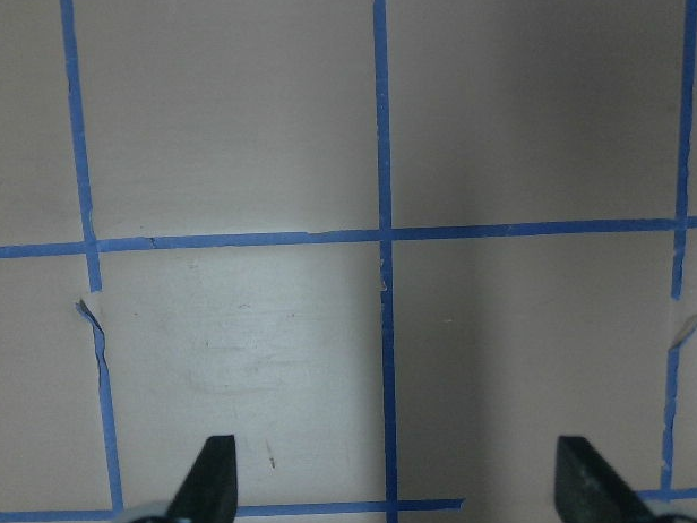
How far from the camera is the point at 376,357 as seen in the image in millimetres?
444

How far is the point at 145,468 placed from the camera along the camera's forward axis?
0.459 m

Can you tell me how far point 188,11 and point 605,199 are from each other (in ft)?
1.188

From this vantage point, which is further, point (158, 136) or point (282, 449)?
point (282, 449)

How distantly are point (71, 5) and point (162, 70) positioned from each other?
0.084m

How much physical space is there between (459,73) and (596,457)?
13.57 inches

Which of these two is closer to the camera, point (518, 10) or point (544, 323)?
point (518, 10)

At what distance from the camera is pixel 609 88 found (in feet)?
1.352

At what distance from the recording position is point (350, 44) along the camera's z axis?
16.04 inches

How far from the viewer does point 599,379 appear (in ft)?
1.464

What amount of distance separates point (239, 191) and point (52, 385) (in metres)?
0.231

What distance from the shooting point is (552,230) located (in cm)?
42.8

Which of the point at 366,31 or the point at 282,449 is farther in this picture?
the point at 282,449

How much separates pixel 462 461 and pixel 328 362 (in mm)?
146

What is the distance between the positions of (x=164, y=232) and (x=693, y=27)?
1.472ft

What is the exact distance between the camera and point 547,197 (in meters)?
0.424

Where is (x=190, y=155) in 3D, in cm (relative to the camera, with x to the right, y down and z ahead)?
(-12.6, -8.5, 42.0)

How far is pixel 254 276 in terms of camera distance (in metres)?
0.434

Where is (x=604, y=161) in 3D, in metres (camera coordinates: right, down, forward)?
(0.206, -0.081, 0.420)

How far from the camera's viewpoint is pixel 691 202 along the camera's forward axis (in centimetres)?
42.4

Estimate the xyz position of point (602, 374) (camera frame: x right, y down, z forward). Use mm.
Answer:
(216, 96, 446)
